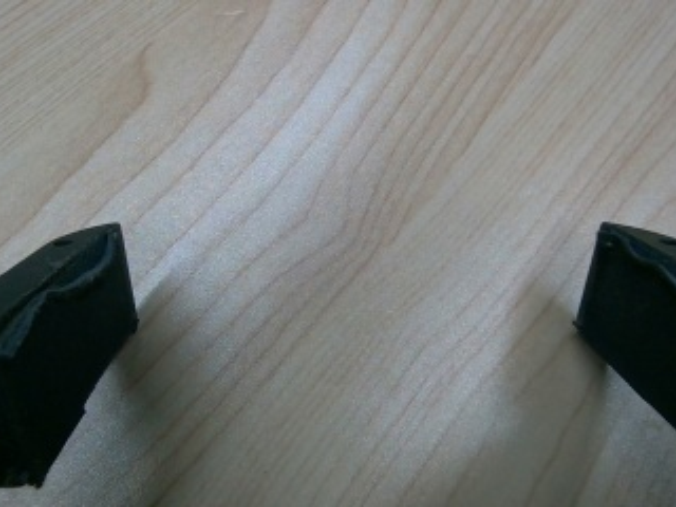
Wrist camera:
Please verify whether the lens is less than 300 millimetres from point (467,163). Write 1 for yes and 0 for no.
1
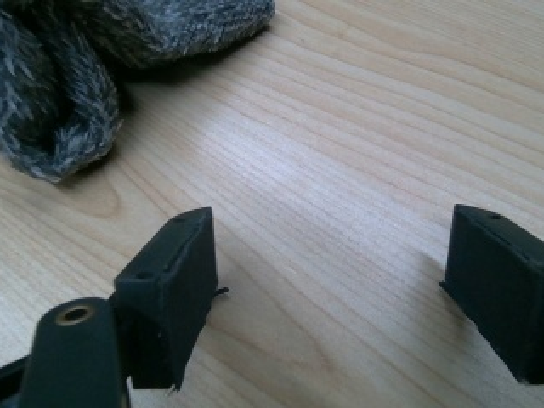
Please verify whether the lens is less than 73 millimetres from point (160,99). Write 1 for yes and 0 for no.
0
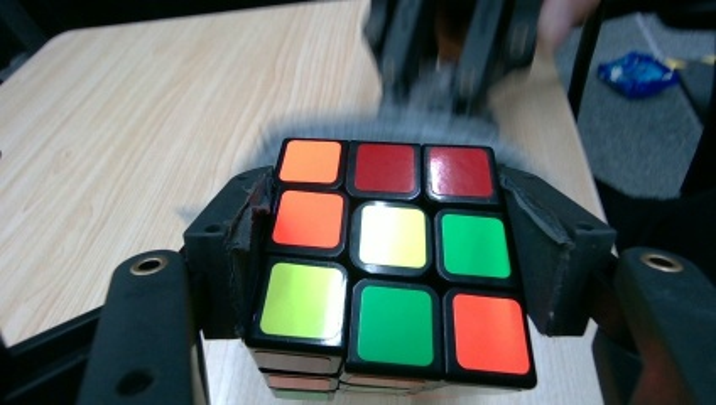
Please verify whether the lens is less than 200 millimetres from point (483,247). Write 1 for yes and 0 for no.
1
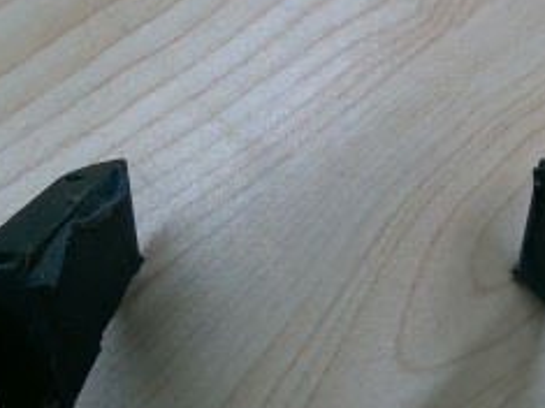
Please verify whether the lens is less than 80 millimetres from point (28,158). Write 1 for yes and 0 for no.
0
